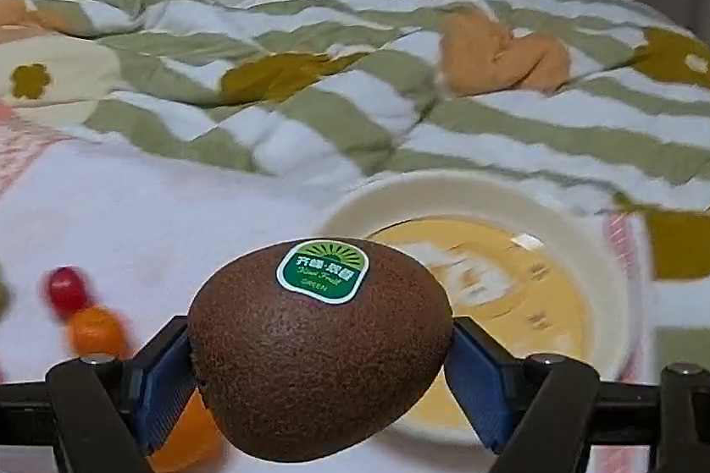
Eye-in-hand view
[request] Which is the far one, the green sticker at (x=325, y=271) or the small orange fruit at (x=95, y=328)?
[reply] small orange fruit
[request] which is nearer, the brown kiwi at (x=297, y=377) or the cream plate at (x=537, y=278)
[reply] brown kiwi
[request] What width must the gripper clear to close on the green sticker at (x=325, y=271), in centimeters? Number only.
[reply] 1.6
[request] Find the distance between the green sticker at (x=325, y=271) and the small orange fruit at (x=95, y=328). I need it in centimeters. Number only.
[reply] 24.6
